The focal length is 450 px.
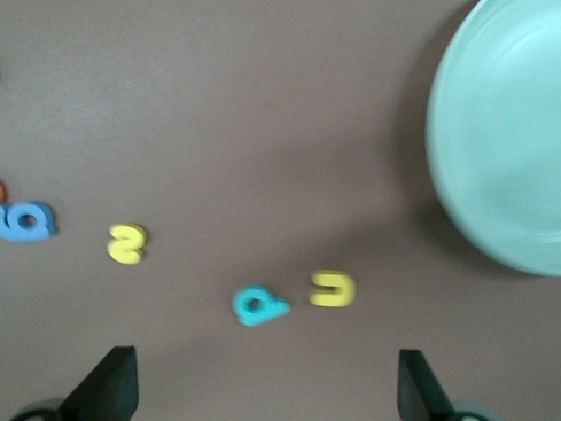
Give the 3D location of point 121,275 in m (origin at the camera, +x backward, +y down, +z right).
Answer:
(-0.302, 0.043, -0.106)

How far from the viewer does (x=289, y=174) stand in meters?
0.288

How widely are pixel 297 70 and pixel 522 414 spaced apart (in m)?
0.303

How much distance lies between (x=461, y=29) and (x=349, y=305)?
7.45 inches

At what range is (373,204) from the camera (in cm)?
29.3

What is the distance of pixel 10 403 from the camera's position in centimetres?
32.1

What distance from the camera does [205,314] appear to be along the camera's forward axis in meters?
0.309

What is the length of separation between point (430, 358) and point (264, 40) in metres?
0.247

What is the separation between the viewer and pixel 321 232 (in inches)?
11.67

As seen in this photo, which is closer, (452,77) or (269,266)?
(452,77)

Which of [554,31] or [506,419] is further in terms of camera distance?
[506,419]

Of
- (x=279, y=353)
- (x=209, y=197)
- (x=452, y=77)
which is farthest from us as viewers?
(x=279, y=353)

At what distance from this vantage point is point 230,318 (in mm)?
310

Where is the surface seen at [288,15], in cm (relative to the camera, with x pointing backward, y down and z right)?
(-26.7, -11.9, 0.5)

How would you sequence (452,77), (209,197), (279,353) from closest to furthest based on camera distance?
1. (452,77)
2. (209,197)
3. (279,353)

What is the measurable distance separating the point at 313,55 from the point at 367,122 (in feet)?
0.176

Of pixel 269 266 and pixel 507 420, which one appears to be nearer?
pixel 269 266

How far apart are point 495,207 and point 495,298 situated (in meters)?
0.070

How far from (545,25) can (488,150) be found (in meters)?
0.083

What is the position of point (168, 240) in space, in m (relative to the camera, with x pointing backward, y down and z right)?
(-0.297, 0.020, -0.074)

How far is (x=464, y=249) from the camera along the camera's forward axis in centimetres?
30.0

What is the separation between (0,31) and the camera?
26.7 centimetres

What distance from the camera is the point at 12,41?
0.881 ft
